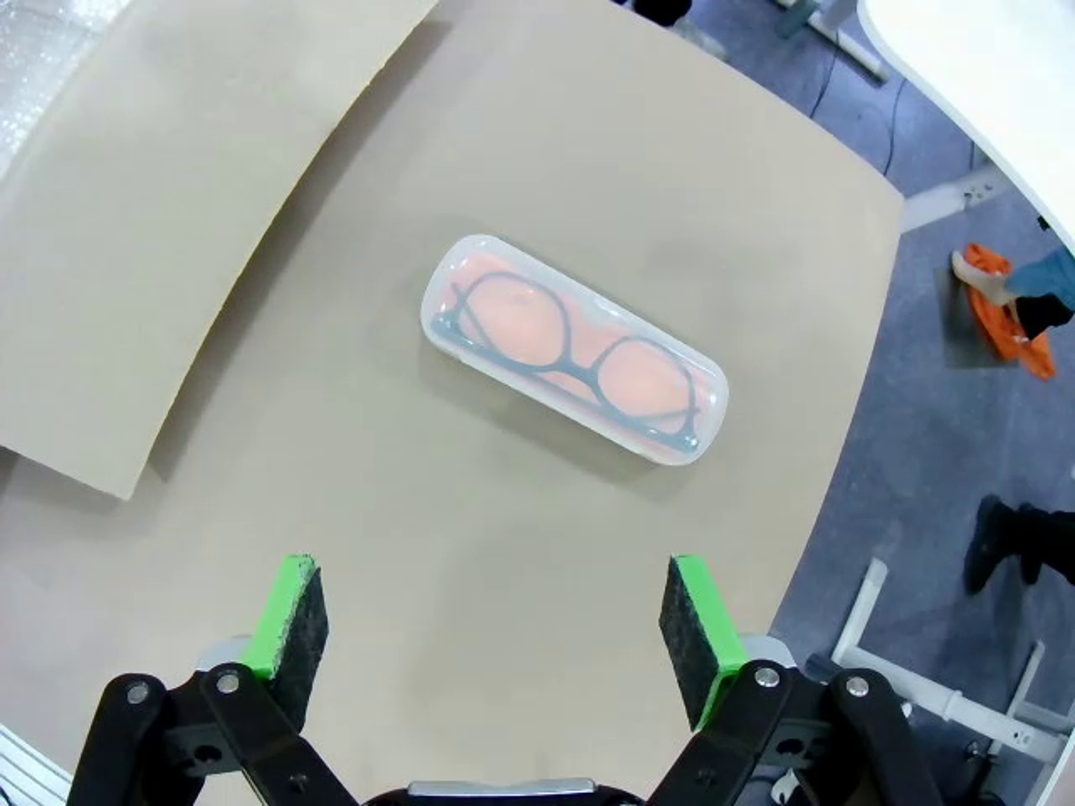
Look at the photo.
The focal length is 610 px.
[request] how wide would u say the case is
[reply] About 0.06m.
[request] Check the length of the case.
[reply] About 0.16m.
